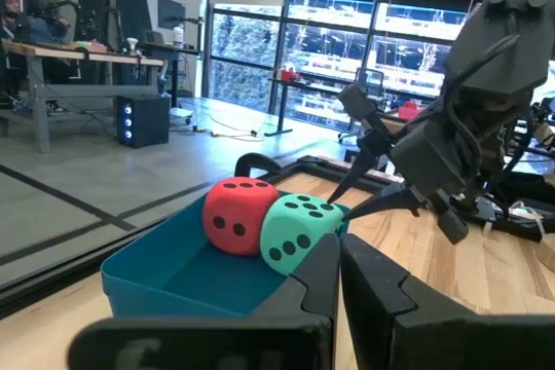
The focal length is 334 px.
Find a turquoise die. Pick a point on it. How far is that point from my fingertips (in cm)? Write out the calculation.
Where the fingertips would meet: at (342, 246), depth: about 11.0 cm
Turquoise die: at (300, 231), depth: about 38.6 cm
Ahead = object depth - fingertip depth = 38.6 - 11.0 = 27.6 cm
Right of the fingertips: about -2.3 cm
Down from the fingertips: about 3.1 cm
Straight-line distance = sqrt(ahead^2 + right^2 + down^2) = sqrt(27.6^2 + (-2.3)^2 + 3.1^2) = 27.9 cm
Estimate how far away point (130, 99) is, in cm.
319.3
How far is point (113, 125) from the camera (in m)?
3.658
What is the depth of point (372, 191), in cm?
74.0
